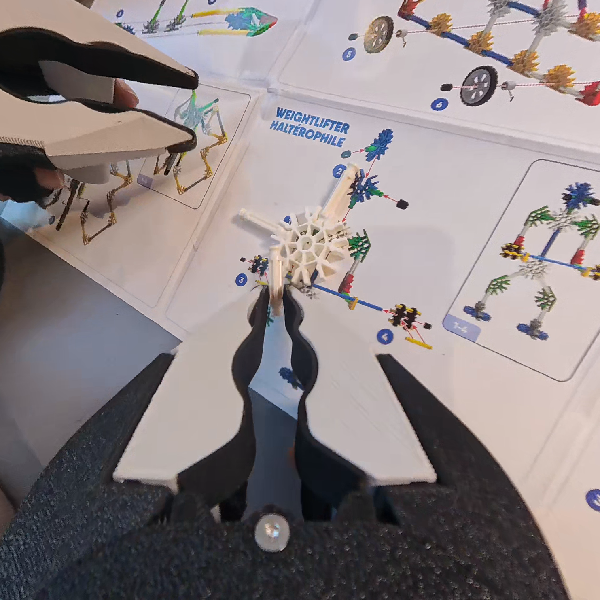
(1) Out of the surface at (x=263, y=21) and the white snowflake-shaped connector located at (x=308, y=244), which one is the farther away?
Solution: The surface at (x=263, y=21).
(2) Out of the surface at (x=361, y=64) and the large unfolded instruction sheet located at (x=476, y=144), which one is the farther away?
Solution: The surface at (x=361, y=64).
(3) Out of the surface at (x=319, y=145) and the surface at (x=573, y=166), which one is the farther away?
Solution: The surface at (x=319, y=145).
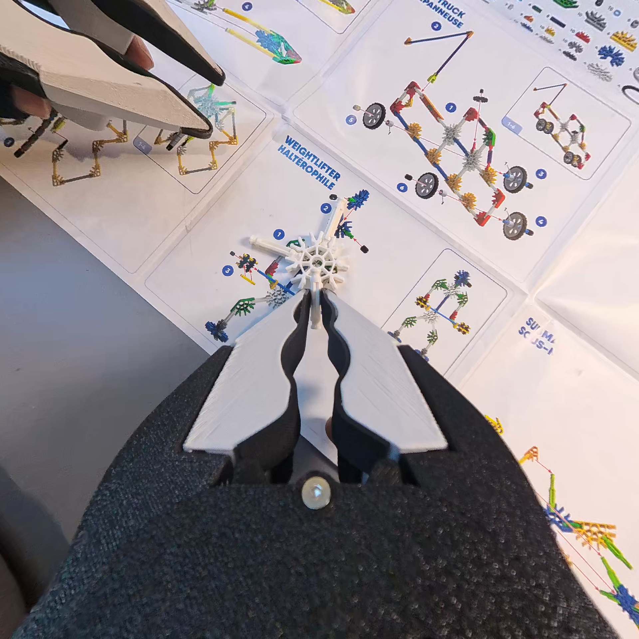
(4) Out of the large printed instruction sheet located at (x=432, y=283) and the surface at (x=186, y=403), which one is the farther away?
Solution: The large printed instruction sheet located at (x=432, y=283).
